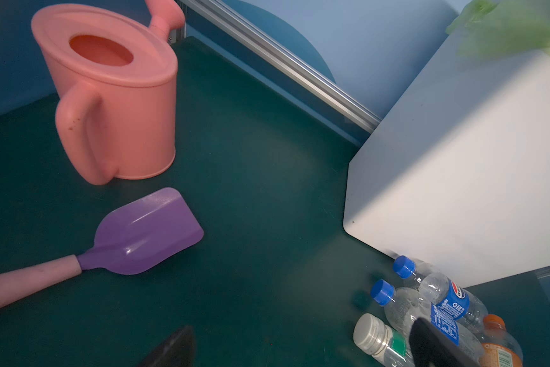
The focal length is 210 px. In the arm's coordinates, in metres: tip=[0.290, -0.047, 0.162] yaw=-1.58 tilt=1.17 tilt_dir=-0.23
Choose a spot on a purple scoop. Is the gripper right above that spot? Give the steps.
Purple scoop: pixel (146, 231)
Going straight down, the gripper lands at: (221, 358)
Error right in the picture ~ -0.096 m
Error up in the picture ~ 0.097 m
Picture right, in the arm's axes = (cos(yaw), sin(yaw)) = (cos(-1.58), sin(-1.58)) = (-0.009, -1.000)
Picture up, in the arm's axes = (-sin(yaw), cos(yaw)) = (1.000, -0.009)
Move = error right * picture right + error up * picture up = -0.096 * (-0.009, -1.000) + 0.097 * (1.000, -0.009) = (0.098, 0.095) m
Target = tip + move = (0.290, -0.047) + (0.098, 0.095) = (0.388, 0.048) m
Distance to move = sqrt(0.098**2 + 0.095**2) = 0.136 m
Lined up (within 0.02 m)? 0.136 >= 0.02, so no
